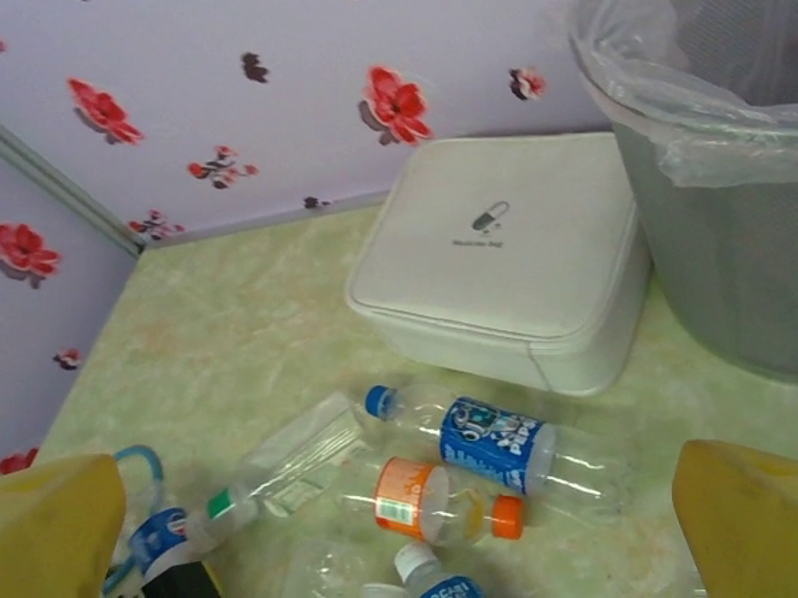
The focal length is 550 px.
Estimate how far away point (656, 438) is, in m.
0.429
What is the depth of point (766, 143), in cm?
21.7
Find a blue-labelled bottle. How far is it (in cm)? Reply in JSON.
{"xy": [573, 466], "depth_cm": 41.2}
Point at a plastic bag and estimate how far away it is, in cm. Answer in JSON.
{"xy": [702, 30], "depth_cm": 40.3}
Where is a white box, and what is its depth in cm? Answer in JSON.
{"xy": [522, 294], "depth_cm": 45.2}
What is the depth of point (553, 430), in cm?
43.1
